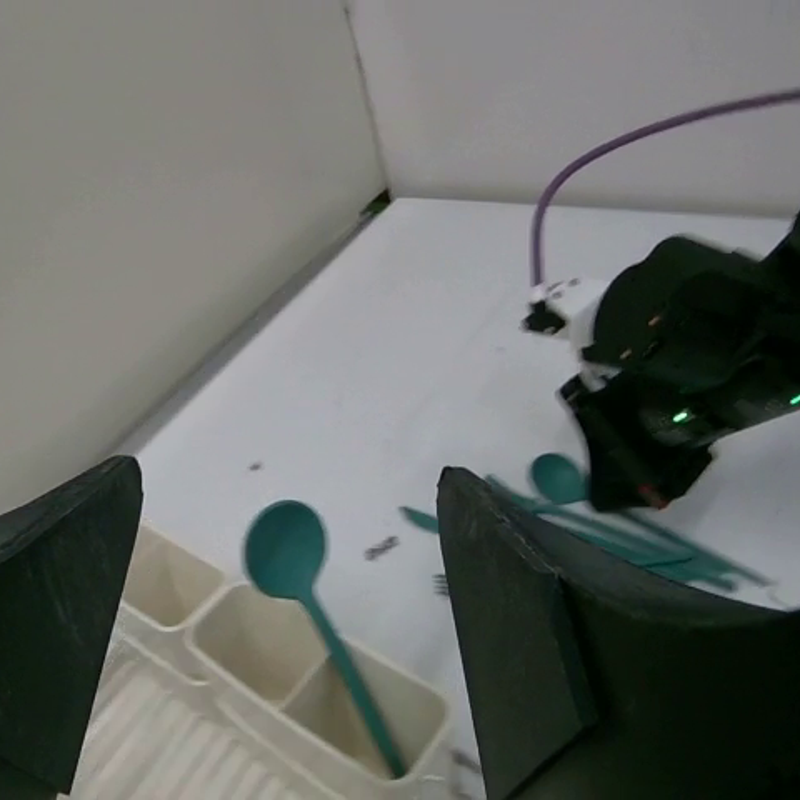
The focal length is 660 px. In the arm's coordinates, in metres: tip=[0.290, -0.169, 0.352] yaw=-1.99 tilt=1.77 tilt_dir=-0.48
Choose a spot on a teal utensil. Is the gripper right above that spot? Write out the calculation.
Teal utensil: at (287, 534)
Going straight down, the gripper lands at: (416, 758)
Offset right in the image: about -0.040 m
Offset up in the image: about 0.084 m
Image right, in the arm's axes = (cos(yaw), sin(yaw)) = (cos(-1.99), sin(-1.99)) = (-0.407, -0.913)
Image up, in the arm's axes = (-sin(yaw), cos(yaw)) = (0.913, -0.407)
Move = offset right * image right + offset up * image up = -0.040 * (-0.407, -0.913) + 0.084 * (0.913, -0.407) = (0.093, 0.002) m
Goal = tip + move = (0.290, -0.169) + (0.093, 0.002) = (0.383, -0.167) m
Length of the move = sqrt(0.093^2 + 0.002^2) = 0.093 m
Lined up (within 0.02 m)? 0.093 >= 0.02, so no
